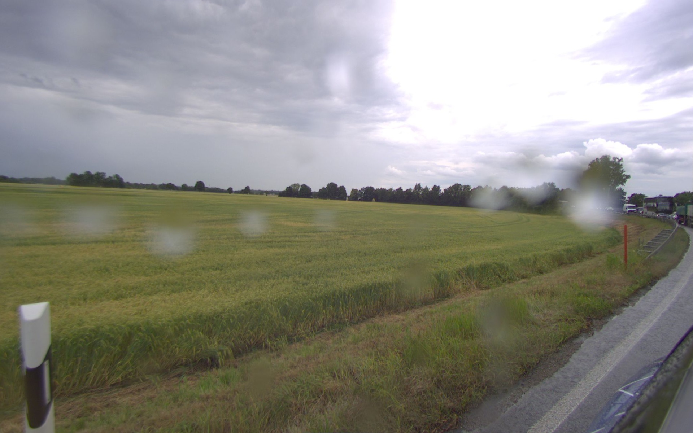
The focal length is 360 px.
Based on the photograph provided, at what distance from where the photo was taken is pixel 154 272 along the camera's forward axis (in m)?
9.61

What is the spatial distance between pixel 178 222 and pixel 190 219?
3156mm

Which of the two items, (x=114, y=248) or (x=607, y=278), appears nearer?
(x=607, y=278)

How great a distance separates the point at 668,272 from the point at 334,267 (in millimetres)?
8535

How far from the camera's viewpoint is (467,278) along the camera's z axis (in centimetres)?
1094

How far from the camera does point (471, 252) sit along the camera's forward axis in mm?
16628

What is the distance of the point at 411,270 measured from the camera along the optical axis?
1061 cm

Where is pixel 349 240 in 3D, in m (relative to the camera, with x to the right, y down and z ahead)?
(0.45, 1.51, 19.91)

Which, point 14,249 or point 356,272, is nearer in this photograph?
point 356,272

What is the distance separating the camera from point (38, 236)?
1595cm

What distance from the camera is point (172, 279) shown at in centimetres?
878

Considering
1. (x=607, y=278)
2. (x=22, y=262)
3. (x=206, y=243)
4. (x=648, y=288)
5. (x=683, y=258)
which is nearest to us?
(x=648, y=288)

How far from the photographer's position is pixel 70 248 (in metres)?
13.1

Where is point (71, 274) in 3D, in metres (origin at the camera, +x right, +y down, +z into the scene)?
(-6.80, 1.49, 9.02)

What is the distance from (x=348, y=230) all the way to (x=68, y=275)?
62.9ft

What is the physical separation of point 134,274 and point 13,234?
1218 cm

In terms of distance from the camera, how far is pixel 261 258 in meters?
12.1

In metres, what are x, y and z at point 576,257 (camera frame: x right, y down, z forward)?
(11.60, 2.12, 17.71)

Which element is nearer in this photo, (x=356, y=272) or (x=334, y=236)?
(x=356, y=272)

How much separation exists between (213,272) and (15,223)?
19.5 metres

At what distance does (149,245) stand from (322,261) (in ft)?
24.1

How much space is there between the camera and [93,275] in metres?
8.89

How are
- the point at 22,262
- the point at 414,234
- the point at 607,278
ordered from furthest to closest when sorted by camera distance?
the point at 414,234
the point at 22,262
the point at 607,278
